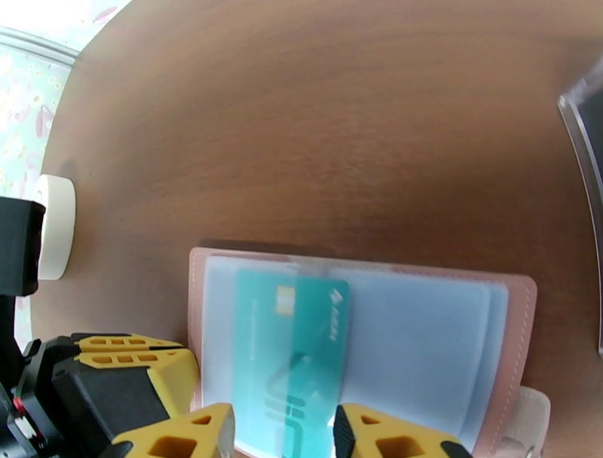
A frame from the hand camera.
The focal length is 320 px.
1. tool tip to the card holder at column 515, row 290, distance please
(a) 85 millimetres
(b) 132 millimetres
(a)
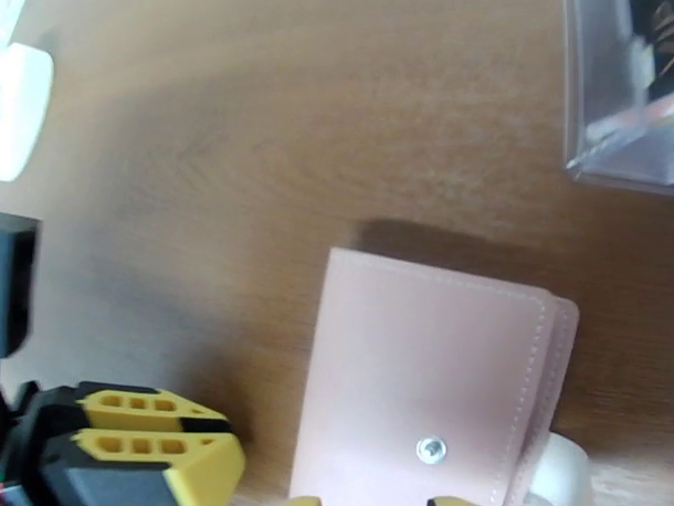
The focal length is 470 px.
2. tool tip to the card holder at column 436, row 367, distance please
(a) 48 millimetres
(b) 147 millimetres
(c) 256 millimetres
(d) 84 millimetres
(a)
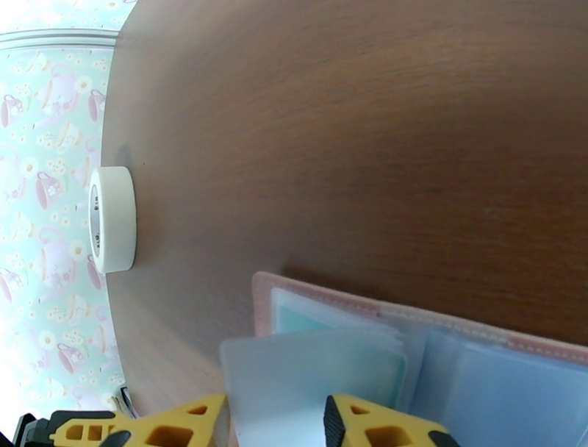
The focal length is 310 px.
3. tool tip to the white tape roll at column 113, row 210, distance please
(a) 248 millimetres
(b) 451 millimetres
(a)
